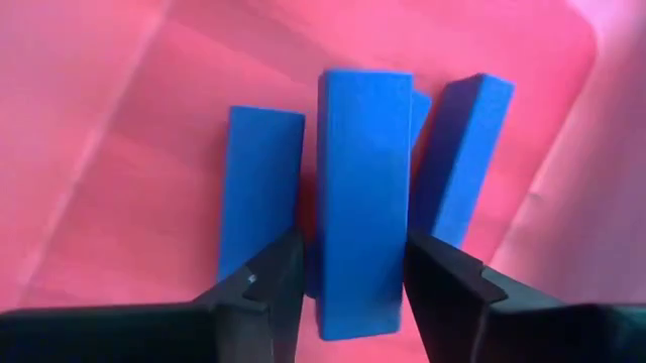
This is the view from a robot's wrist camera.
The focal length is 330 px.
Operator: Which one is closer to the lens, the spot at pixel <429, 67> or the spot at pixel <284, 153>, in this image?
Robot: Of the spot at pixel <429, 67> and the spot at pixel <284, 153>, the lower depth value goes to the spot at pixel <284, 153>.
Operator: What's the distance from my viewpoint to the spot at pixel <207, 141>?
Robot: The image puts the spot at pixel <207, 141> at a depth of 119 mm.
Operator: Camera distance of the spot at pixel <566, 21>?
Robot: The estimated depth of the spot at pixel <566, 21> from the camera is 147 mm.
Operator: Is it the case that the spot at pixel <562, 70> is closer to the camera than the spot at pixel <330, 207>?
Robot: No
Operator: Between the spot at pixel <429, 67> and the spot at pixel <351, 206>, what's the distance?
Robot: The actual distance between the spot at pixel <429, 67> and the spot at pixel <351, 206> is close to 79 mm.
